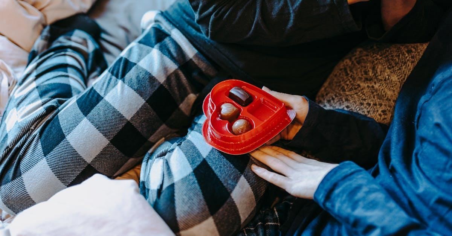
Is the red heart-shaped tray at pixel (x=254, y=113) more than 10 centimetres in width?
yes
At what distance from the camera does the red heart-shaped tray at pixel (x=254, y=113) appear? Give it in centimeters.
~81.4 centimetres
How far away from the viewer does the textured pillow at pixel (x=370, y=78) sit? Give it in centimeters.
~92.5 centimetres
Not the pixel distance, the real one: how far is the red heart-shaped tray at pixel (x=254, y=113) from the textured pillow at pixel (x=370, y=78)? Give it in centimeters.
~27.0 centimetres
